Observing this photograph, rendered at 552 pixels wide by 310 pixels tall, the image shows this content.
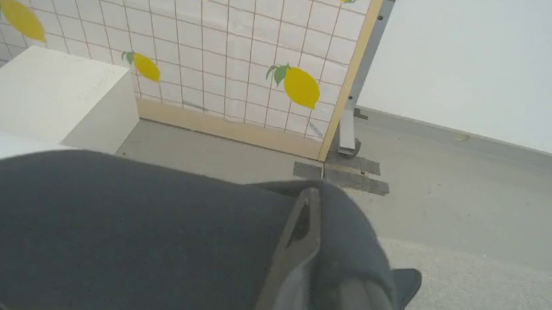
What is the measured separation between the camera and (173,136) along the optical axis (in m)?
0.85

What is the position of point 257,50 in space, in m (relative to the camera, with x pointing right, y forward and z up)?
(-0.036, 0.676, 0.208)

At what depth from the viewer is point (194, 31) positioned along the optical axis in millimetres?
675

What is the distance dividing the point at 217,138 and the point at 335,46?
387 millimetres

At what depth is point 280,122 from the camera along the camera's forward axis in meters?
0.80

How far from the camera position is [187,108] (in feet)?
2.69

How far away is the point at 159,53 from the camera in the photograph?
0.73 meters

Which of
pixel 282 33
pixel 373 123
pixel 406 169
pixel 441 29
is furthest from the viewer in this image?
pixel 373 123

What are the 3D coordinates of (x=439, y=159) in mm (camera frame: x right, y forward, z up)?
(489, 944, -15)

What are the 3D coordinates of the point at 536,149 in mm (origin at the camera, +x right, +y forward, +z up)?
(796, 927, 17)

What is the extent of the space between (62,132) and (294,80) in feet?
1.45

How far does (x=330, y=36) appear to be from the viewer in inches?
24.64

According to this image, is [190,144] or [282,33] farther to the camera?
[190,144]

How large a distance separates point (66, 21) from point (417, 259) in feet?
2.60

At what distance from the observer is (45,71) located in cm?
72.8

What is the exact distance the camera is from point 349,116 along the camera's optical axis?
0.91 meters

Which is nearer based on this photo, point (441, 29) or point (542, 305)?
point (542, 305)

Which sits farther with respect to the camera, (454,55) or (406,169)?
(406,169)

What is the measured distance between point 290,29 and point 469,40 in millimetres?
449

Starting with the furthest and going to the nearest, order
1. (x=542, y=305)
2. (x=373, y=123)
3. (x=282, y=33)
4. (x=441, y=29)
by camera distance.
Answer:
(x=373, y=123) > (x=441, y=29) > (x=282, y=33) > (x=542, y=305)

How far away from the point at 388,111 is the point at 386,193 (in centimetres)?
25.7

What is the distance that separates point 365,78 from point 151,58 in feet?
1.71

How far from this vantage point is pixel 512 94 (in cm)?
82.3
